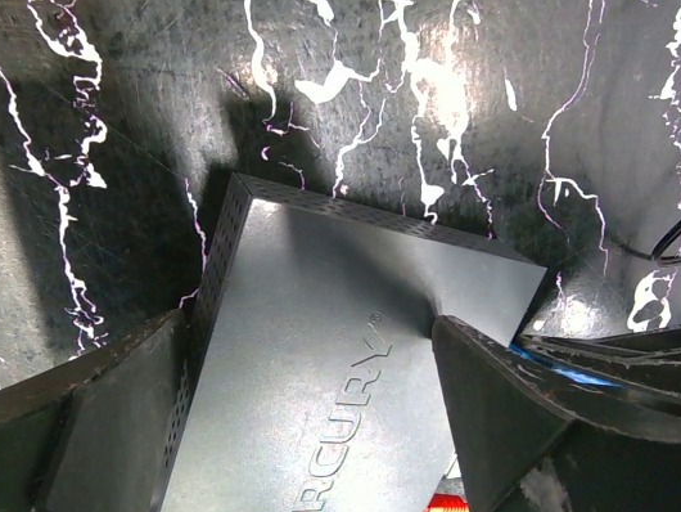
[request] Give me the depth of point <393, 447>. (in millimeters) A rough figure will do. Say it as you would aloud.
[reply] One hundred sixty-five millimetres.
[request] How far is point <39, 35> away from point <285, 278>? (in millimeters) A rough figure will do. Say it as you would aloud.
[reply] Eighty millimetres.
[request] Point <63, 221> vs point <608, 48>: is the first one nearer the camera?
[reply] Yes.
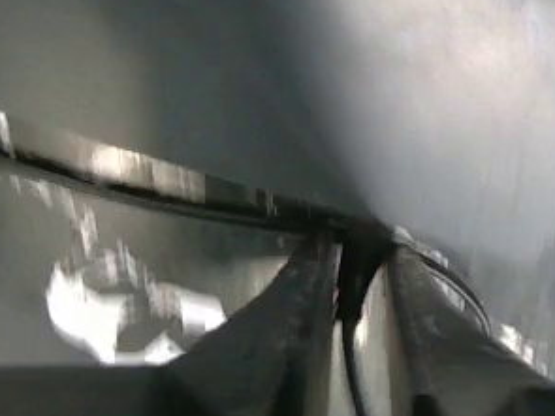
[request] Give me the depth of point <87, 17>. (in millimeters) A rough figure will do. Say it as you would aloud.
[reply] One hundred thirty-eight millimetres.
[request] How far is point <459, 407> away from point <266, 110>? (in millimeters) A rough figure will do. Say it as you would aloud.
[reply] Ninety millimetres.
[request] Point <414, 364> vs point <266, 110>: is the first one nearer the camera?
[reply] Yes.
